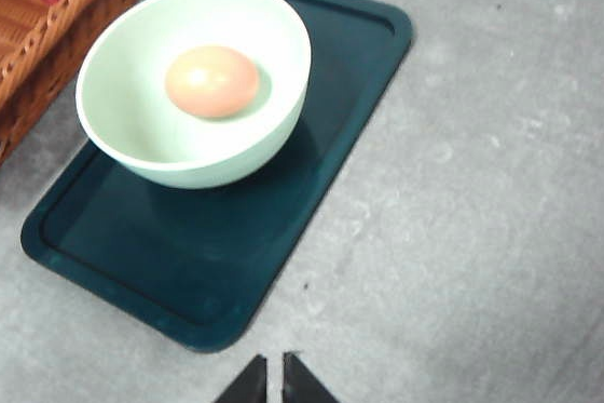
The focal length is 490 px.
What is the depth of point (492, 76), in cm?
31.6
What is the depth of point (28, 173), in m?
0.34
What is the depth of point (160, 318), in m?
0.27
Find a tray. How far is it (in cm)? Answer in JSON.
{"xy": [189, 259], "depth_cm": 29.0}
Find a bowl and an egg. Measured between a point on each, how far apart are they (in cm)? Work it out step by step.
Bowl: pixel (174, 148), depth ≈ 31.2 cm
Egg: pixel (213, 80), depth ≈ 29.0 cm
Difference across the image ≈ 4.5 cm
Depth difference = 31.2 - 29.0 = 2.2 cm
Straight-line distance = √(difference across the image² + depth difference²) = √(4.5² + 2.2²) = 5.0 cm
